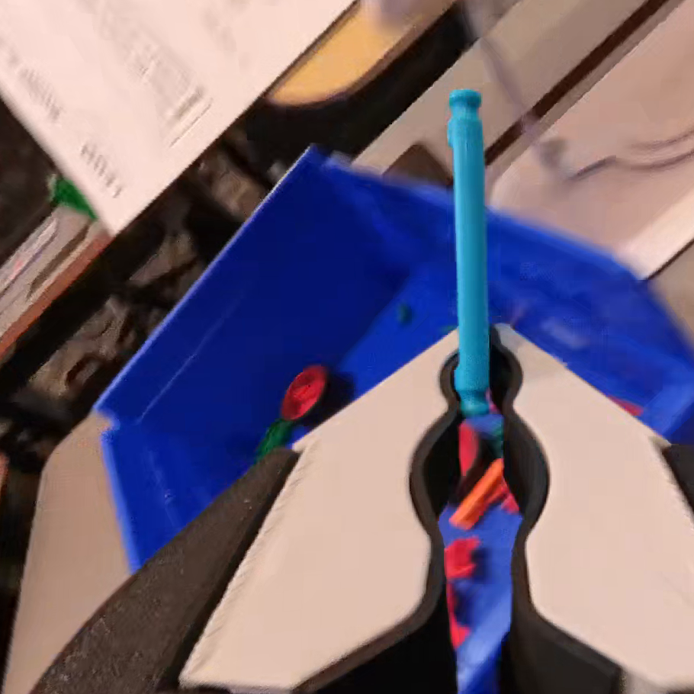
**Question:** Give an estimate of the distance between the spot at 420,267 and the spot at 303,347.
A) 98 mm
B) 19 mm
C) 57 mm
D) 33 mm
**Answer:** A

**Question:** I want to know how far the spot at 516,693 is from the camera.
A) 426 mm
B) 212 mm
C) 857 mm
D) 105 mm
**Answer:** B

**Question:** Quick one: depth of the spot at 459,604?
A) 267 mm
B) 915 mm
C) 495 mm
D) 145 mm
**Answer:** A

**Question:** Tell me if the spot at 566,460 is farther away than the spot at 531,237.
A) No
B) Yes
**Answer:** A

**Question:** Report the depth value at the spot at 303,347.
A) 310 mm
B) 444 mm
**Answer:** B

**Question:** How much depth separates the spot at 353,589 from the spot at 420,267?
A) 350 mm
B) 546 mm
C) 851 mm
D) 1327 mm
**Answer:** A

